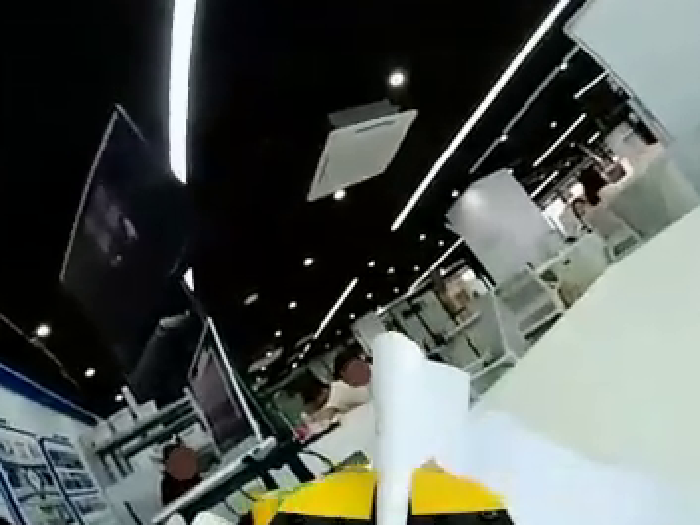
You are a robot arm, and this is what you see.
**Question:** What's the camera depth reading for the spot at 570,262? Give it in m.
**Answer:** about 3.12 metres

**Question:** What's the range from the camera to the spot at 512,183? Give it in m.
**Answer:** about 5.20 metres

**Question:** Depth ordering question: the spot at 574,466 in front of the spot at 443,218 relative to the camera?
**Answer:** yes

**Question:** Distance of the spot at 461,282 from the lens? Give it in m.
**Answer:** about 5.09 metres

